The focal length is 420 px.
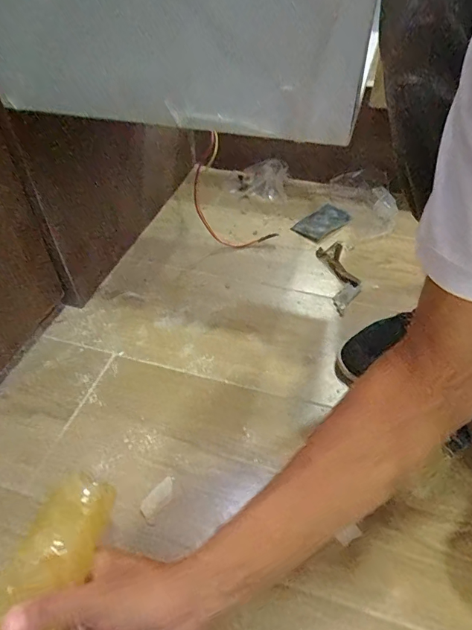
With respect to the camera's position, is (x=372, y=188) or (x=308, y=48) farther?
(x=372, y=188)

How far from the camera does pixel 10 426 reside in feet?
1.668

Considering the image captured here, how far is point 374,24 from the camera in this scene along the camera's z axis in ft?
1.032

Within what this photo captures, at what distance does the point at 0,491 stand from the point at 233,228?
564mm

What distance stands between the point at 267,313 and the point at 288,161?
1.347 feet

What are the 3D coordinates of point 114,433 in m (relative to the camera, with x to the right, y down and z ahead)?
(-0.146, 0.142, 0.501)

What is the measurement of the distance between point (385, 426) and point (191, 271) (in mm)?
467

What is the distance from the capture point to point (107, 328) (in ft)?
2.056

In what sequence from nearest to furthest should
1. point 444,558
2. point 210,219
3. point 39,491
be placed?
point 444,558 → point 39,491 → point 210,219

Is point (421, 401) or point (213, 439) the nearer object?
point (421, 401)

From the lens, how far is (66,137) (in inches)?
21.24

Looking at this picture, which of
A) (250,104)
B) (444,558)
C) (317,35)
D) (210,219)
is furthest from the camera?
(210,219)

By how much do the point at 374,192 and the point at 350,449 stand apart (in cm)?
66.1

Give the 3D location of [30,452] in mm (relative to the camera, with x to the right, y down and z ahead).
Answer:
(-240, 160, 486)

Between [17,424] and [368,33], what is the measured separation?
542mm

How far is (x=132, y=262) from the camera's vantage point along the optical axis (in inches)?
28.60

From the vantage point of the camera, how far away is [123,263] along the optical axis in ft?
2.381

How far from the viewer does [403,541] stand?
1.398 ft

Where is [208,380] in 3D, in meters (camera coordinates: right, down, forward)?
(-0.037, 0.088, 0.557)

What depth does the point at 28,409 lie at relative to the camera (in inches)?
20.69

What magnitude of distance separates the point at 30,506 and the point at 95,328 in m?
0.256

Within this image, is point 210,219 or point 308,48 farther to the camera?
point 210,219

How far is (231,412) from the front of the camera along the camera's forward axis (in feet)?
1.710
